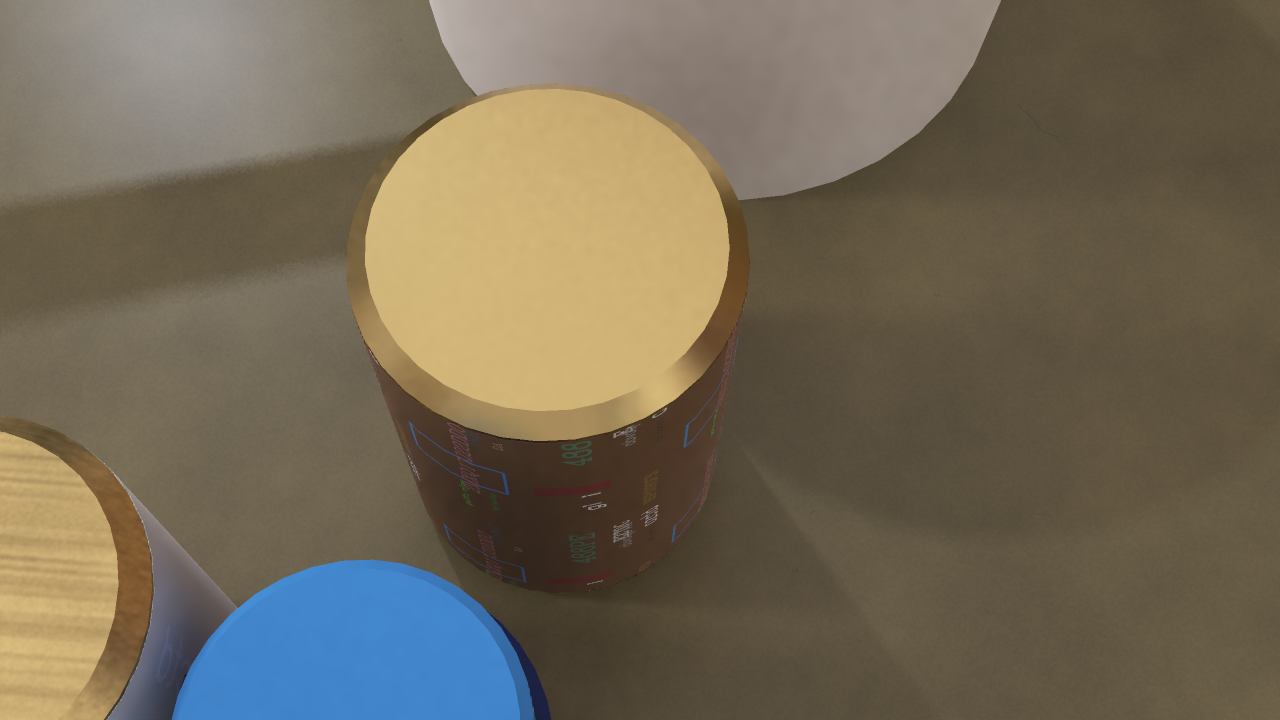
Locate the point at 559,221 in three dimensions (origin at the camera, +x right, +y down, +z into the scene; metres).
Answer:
(-0.015, -0.025, 0.272)

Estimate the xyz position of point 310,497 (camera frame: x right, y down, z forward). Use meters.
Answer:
(-0.081, 0.034, 0.365)

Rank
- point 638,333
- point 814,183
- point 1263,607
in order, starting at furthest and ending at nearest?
point 814,183 > point 1263,607 > point 638,333

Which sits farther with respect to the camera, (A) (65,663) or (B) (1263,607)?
(B) (1263,607)

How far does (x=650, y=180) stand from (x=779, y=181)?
12.4cm

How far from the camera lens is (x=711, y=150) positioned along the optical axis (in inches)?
14.82

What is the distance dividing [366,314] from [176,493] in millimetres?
125

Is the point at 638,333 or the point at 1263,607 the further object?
the point at 1263,607

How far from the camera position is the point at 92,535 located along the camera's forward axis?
0.234 m

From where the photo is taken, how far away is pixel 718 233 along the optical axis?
272mm

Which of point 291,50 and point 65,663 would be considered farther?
point 291,50

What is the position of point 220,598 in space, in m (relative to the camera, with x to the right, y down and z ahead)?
(-0.082, 0.047, 0.293)

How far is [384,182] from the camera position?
10.82 inches

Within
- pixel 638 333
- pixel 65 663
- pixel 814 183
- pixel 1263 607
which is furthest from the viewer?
pixel 814 183

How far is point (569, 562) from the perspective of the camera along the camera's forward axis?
329 mm

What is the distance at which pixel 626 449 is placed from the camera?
0.271m

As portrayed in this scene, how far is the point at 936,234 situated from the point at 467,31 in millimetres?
134

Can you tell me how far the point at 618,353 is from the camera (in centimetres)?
26.2

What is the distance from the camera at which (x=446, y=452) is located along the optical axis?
279 mm

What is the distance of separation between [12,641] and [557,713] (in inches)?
5.74

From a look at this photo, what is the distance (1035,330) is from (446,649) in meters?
0.209

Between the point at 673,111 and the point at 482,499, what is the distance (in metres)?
0.116

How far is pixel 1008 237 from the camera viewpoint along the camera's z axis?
1.305 feet
